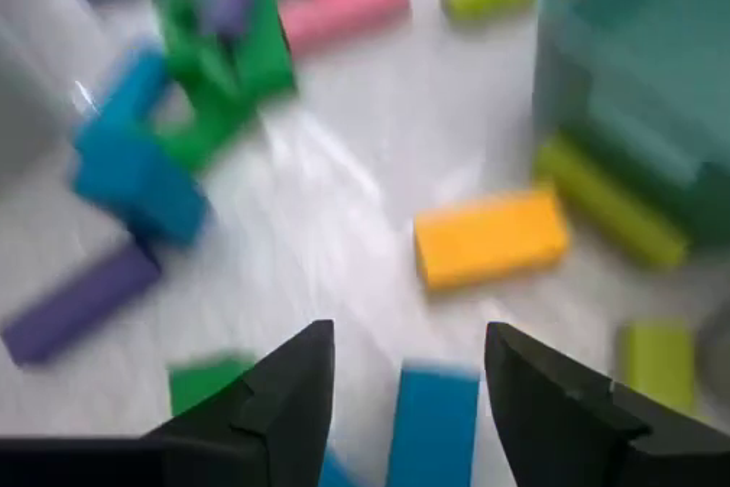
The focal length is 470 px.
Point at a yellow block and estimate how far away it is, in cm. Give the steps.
Location: (495, 237)
Edges: (417, 256), (567, 221)
Span in pixels = sqrt((567 - 417)**2 + (256 - 221)**2) = 154 px
Real span ~ 6.3 cm
Distance from the camera = focal length * real span / span in pixels = 470 * 6.3 / 154 = 19.2 cm
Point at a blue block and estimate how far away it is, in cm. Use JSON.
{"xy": [430, 432], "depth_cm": 17.4}
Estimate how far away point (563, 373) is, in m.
0.077
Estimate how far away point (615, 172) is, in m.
0.205
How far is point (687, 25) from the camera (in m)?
0.250
